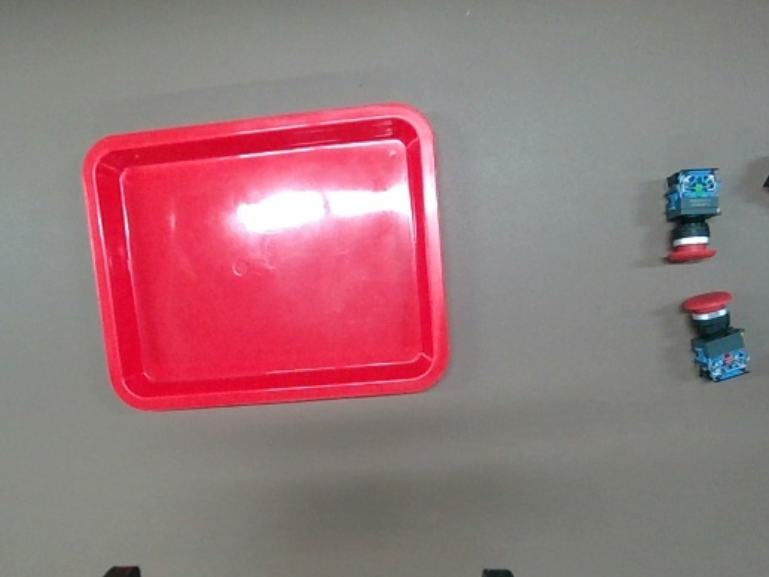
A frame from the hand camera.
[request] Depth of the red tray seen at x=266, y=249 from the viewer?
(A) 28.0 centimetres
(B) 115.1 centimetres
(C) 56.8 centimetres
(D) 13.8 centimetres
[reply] C
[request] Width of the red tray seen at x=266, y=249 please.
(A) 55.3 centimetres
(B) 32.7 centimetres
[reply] B
